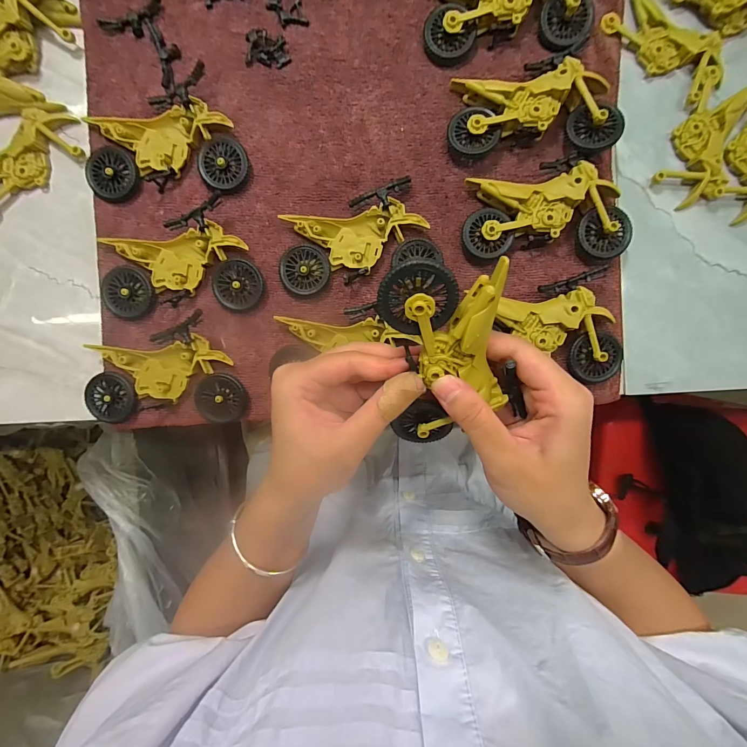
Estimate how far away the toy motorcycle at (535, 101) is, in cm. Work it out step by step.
Edge pixels: (447, 129), (623, 121)
True size ≈ 12.5 cm
Size in the image = √((623 − 447)² + (129 − 121)²) = 176 px
Focal length ≈ 360 px
Distance = focal length × true size ÷ size in the image = 360 × 12.5 ÷ 176 = 25.6 cm
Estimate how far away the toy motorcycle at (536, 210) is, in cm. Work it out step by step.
Edge pixels: (462, 228), (631, 228)
True size ≈ 12.2 cm
Size in the image = 631 − 462 = 169 px
Distance = focal length × true size ÷ size in the image = 360 × 12.2 ÷ 169 = 26.0 cm
